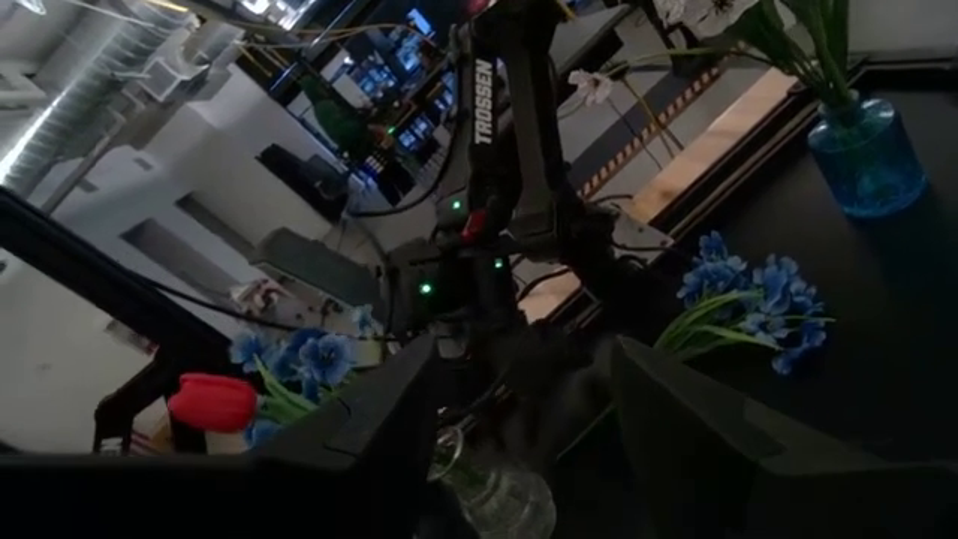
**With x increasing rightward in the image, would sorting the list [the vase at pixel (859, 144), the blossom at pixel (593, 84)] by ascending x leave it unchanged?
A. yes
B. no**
B.

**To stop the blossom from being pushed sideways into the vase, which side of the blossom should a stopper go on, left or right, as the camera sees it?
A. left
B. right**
B.

